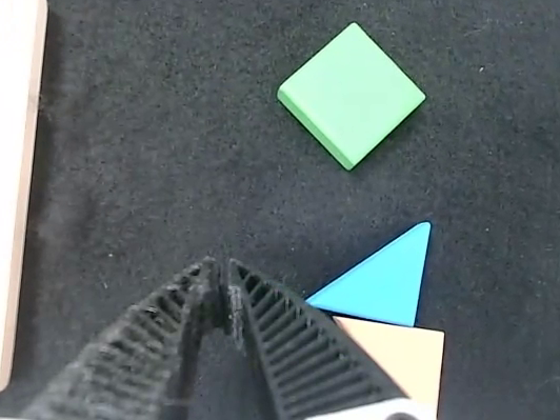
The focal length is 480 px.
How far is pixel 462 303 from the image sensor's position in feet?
0.54

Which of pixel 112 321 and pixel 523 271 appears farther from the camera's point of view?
pixel 523 271

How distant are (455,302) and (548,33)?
0.11 meters

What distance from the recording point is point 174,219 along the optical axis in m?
0.15

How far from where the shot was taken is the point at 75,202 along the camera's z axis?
0.15 meters

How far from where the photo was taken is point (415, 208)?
166 millimetres

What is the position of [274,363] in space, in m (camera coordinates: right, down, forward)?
(-0.001, 0.031, 0.095)

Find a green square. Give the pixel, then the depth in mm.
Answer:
(351,94), 159 mm

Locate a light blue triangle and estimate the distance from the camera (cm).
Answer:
[382, 281], 15.3 cm

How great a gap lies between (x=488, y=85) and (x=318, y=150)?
2.72 inches

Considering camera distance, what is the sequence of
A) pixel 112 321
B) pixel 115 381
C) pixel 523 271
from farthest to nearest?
1. pixel 523 271
2. pixel 112 321
3. pixel 115 381

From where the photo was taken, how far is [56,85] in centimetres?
15.3

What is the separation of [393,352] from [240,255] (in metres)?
0.06

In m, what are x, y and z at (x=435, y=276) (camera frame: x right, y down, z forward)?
(0.052, 0.022, 0.163)

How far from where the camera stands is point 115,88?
6.14 inches

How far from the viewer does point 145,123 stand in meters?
0.16

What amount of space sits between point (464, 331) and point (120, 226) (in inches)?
4.62

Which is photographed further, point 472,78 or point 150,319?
point 472,78

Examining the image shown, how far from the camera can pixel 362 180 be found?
0.17m
